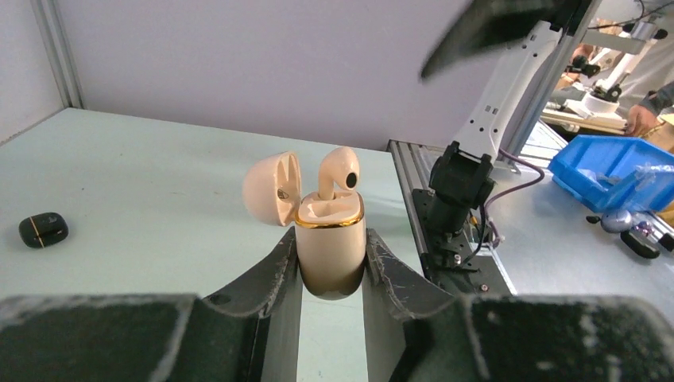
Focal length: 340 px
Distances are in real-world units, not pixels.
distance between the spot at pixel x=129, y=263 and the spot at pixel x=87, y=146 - 32.2 cm
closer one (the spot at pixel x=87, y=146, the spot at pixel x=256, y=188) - the spot at pixel x=256, y=188
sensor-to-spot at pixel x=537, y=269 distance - 53.9 cm
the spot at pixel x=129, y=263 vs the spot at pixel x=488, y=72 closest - the spot at pixel x=129, y=263
